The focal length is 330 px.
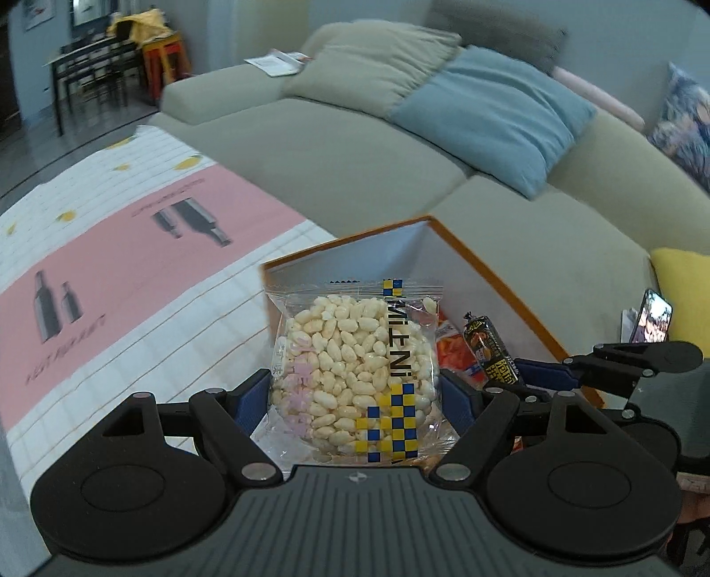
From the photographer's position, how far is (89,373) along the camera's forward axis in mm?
295

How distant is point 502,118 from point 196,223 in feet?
2.25

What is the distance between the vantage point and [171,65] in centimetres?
183.1

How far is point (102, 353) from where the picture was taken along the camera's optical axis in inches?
12.42

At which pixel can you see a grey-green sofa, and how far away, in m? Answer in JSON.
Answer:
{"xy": [355, 146], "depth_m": 0.694}

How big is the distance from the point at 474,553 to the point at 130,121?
9.762 feet

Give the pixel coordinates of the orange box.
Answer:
(497, 275)

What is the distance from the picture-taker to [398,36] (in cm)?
78.3

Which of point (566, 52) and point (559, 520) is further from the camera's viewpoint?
point (566, 52)

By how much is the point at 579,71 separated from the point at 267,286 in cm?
114.7

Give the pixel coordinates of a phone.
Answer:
(652, 317)

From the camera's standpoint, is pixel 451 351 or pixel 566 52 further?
pixel 566 52

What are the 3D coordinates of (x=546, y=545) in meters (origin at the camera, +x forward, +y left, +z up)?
(0.036, -0.031, -0.040)

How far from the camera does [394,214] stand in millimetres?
556

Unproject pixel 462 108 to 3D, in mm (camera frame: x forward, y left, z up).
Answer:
(676, -251, 460)

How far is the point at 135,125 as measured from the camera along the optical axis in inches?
72.19

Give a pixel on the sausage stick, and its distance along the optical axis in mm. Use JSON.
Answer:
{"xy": [491, 349], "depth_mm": 194}

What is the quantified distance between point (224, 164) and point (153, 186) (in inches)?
6.22

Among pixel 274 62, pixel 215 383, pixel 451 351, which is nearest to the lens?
pixel 215 383

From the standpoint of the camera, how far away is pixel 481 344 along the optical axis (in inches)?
7.78

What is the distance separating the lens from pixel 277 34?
1971mm
